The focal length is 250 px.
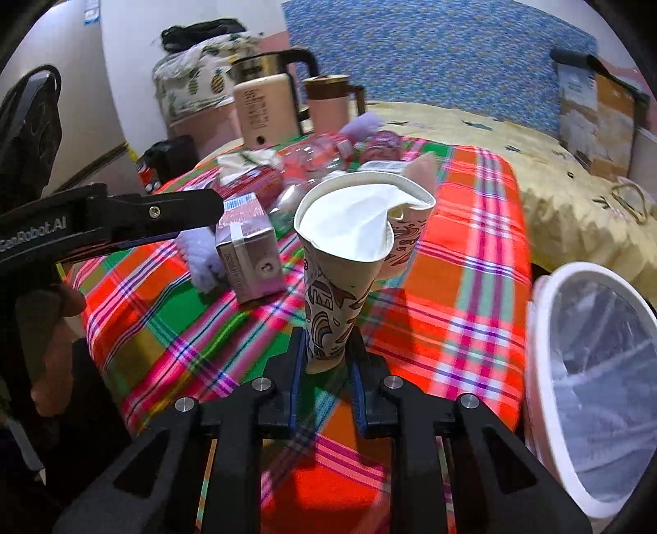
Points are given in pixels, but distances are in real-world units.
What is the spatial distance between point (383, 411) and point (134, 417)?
0.157 m

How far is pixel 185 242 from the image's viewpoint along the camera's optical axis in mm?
197

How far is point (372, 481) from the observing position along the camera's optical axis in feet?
0.283

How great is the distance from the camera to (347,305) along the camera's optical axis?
3.31 inches

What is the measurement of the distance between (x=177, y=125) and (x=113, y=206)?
1.446 m

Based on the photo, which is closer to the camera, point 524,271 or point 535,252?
point 524,271

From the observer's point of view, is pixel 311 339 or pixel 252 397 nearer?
pixel 252 397

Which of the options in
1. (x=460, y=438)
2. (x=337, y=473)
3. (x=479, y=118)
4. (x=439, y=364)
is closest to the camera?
(x=460, y=438)

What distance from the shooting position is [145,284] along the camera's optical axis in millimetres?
206

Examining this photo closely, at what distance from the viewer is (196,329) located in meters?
0.163

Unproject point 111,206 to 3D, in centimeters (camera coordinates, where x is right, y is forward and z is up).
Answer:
(-6.9, 6.0, 2.2)

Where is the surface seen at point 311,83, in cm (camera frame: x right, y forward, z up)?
(-1.6, 36.5, 34.2)

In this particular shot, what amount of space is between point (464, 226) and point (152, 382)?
283mm

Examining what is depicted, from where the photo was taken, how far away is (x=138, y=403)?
11.9 centimetres

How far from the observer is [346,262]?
7.0 centimetres

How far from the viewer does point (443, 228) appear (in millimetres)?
209

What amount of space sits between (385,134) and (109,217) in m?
0.324

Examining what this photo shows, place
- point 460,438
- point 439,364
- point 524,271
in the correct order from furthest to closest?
point 524,271
point 439,364
point 460,438

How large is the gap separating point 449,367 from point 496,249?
0.122m

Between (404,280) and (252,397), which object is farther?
(404,280)

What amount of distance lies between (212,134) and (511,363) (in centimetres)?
139.7

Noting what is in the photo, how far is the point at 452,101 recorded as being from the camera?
1.018 meters

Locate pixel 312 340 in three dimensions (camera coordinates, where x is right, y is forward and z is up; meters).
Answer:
(-0.003, 0.106, -0.029)
